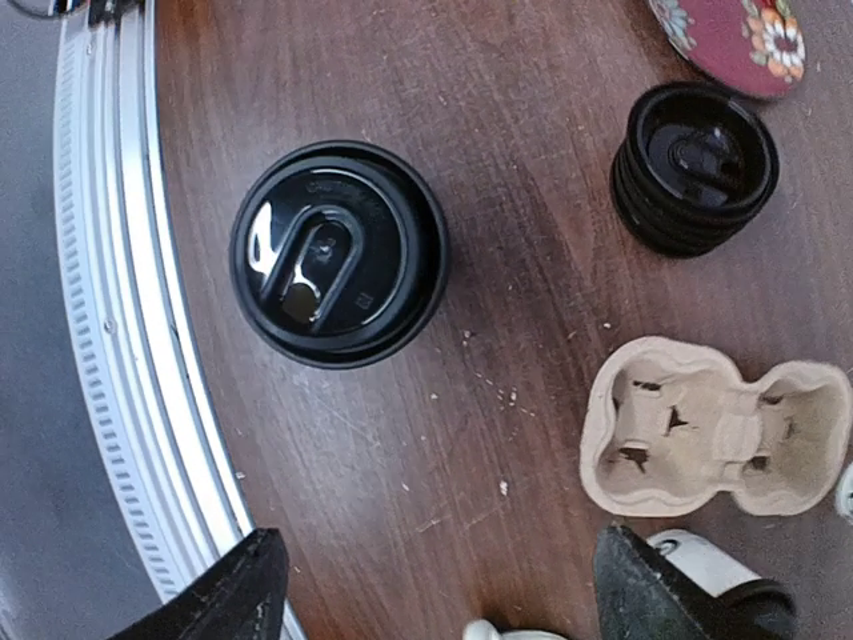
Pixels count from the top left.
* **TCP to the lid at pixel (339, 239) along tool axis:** 0.090 m.
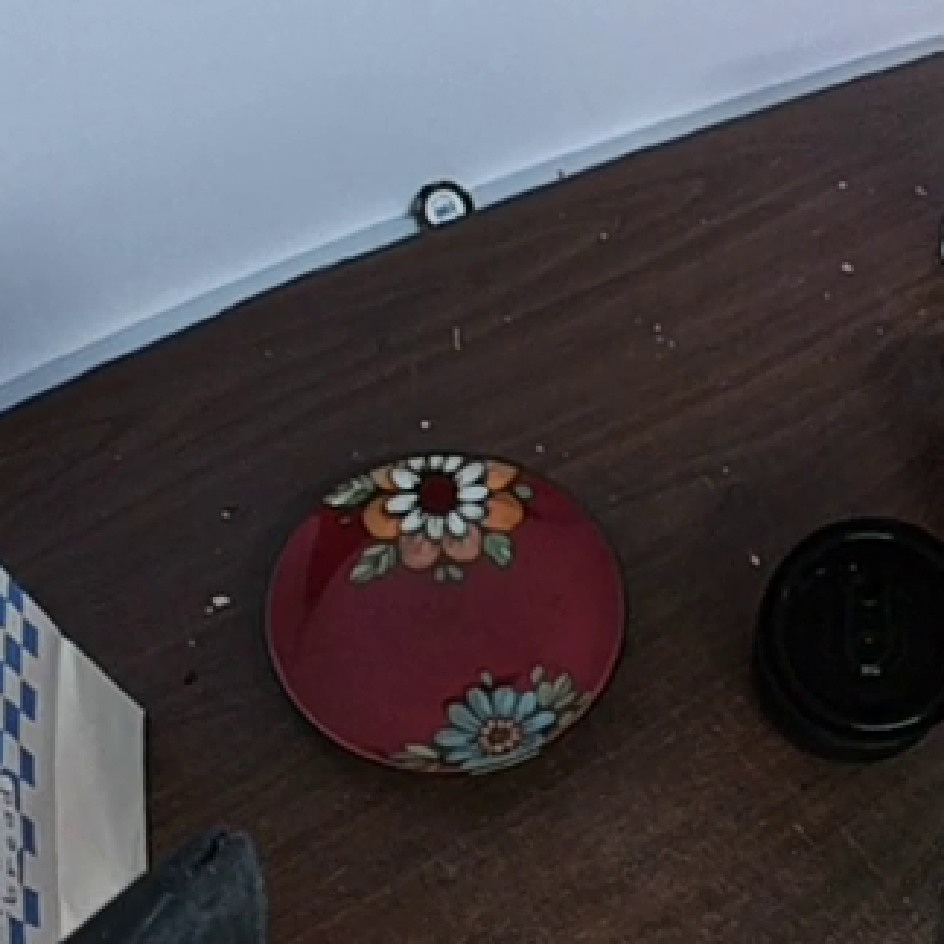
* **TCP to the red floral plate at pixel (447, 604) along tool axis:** 0.284 m.
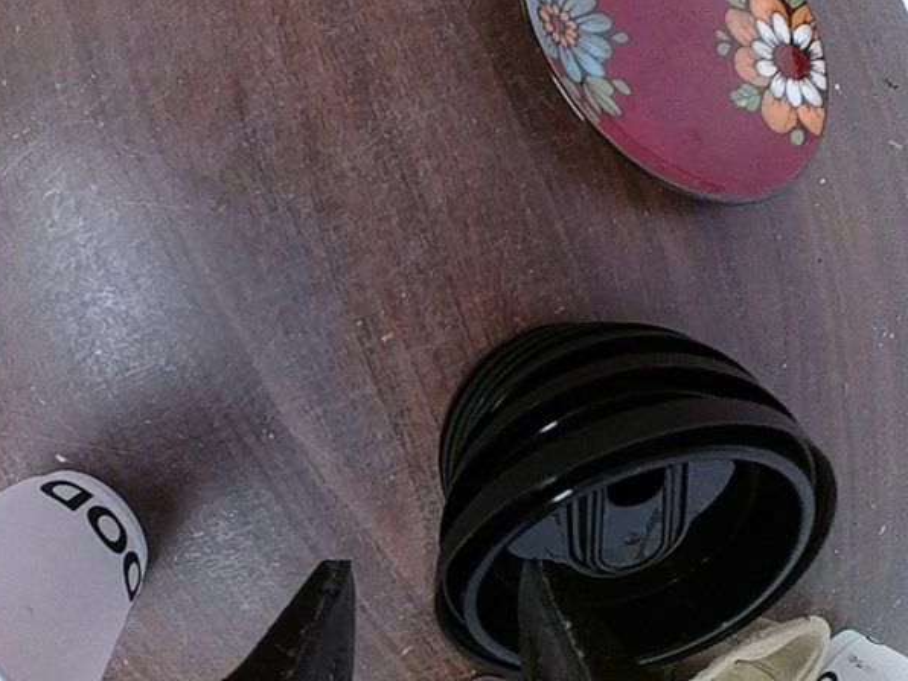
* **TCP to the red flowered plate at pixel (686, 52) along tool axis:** 0.144 m.
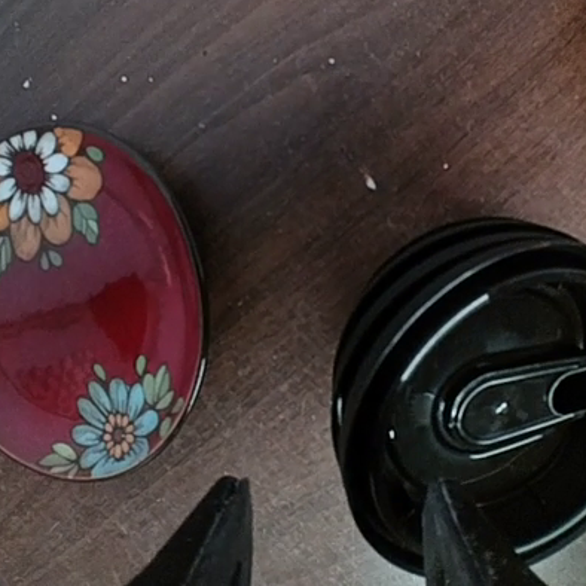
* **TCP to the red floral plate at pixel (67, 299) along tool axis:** 0.107 m.
